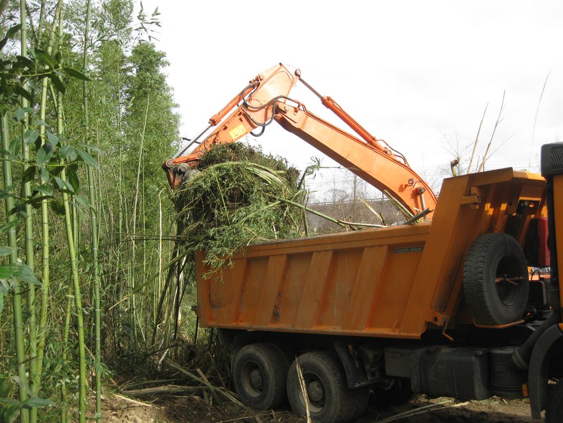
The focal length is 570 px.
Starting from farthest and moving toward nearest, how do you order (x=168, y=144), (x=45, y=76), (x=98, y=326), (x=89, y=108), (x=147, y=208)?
(x=168, y=144), (x=147, y=208), (x=89, y=108), (x=98, y=326), (x=45, y=76)

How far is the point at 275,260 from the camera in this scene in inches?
252

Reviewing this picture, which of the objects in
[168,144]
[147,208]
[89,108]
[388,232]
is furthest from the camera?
[168,144]

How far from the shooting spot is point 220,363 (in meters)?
7.74

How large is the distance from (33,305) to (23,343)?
0.39 meters

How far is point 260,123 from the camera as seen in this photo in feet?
27.2

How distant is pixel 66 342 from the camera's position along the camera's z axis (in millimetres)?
4293

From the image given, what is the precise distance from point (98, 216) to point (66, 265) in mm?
1517

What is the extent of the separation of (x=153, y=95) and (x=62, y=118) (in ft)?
21.6

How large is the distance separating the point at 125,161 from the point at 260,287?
3.04 metres

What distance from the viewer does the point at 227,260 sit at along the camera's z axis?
692 centimetres

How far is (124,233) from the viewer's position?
735 cm

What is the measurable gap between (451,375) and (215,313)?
3.29 m

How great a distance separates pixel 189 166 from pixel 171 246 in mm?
1725

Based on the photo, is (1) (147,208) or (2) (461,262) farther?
(1) (147,208)

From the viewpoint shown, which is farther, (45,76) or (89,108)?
(89,108)

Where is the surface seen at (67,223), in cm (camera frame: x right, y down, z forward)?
(-137, 8, 364)

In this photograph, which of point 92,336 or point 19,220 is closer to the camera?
point 19,220

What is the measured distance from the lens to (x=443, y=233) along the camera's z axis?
4852mm

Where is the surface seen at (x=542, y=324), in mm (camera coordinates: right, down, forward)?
(2034, 875, 4434)

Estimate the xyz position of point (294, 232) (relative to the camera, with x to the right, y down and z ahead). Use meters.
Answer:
(0.16, 0.26, 7.08)

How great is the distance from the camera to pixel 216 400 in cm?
680

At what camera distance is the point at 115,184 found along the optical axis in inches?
312
